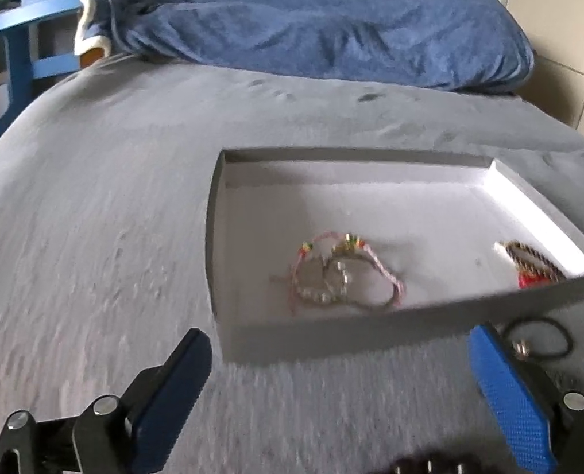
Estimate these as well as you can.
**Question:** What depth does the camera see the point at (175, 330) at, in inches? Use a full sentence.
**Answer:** The depth of the point at (175, 330) is 7.5 inches.

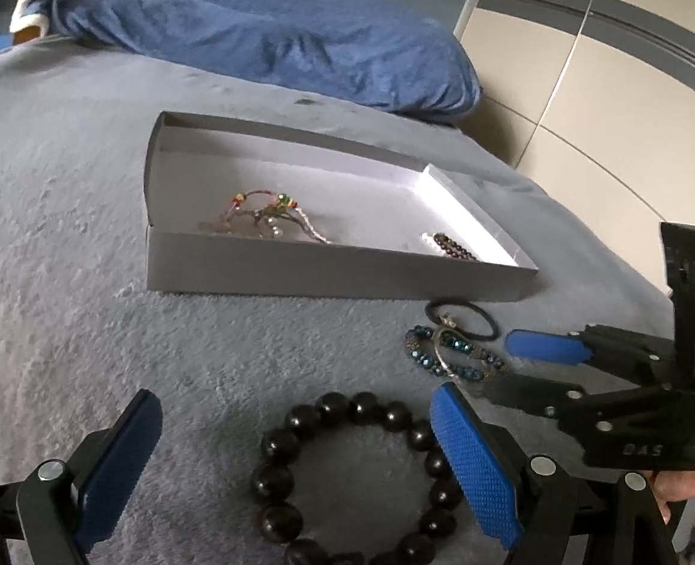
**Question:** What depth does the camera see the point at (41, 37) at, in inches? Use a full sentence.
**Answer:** The depth of the point at (41, 37) is 19.7 inches.

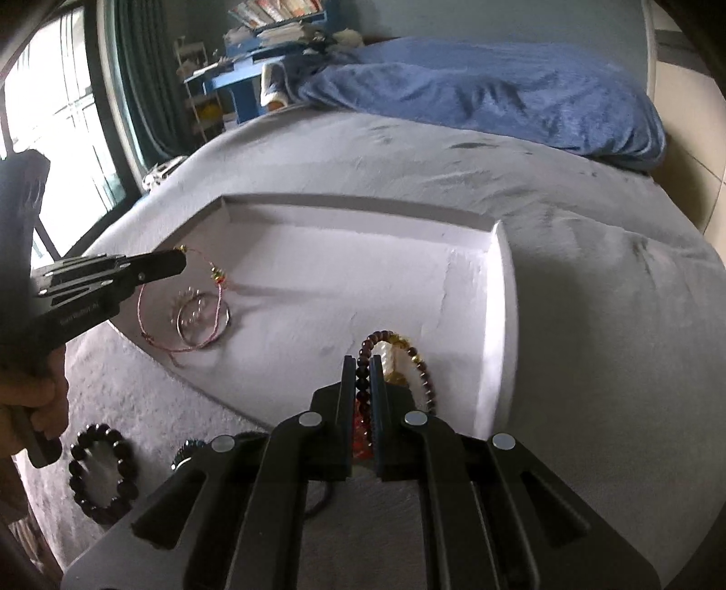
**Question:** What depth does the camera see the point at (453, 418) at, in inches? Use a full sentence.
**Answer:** The depth of the point at (453, 418) is 5.2 inches.

